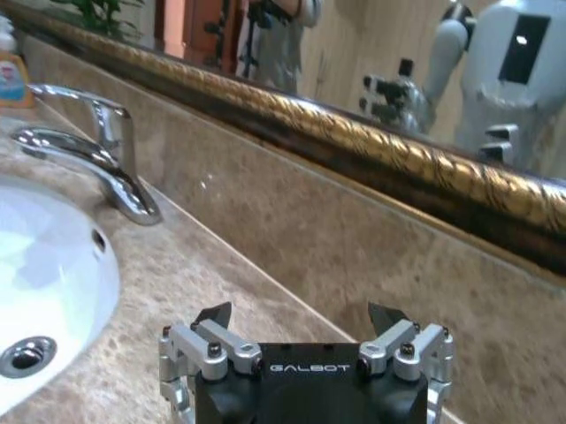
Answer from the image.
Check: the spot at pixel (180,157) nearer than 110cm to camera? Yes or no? Yes.
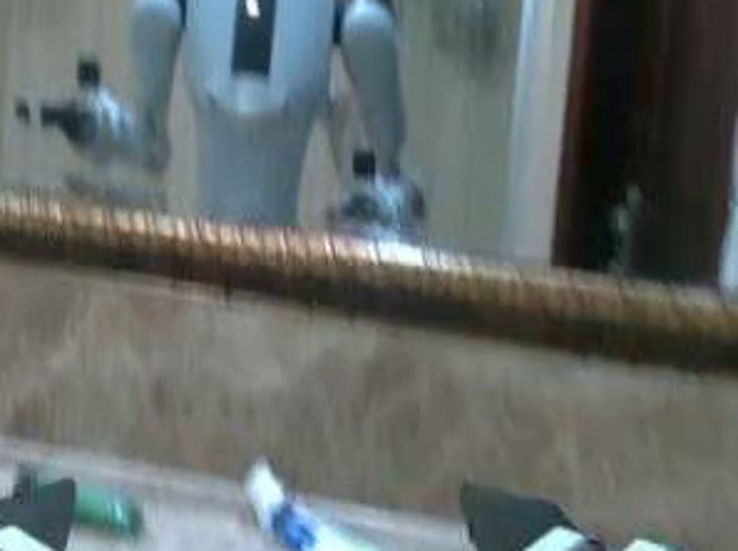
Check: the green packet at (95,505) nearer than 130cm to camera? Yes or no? Yes.
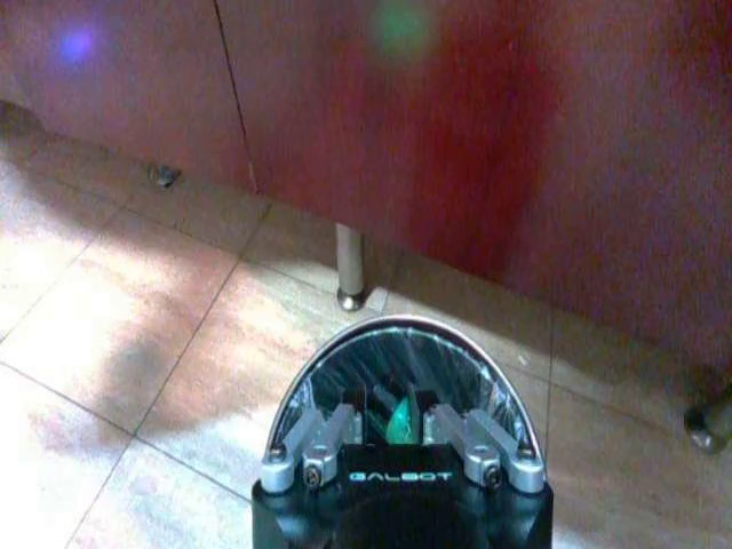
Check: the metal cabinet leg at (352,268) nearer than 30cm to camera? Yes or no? No.
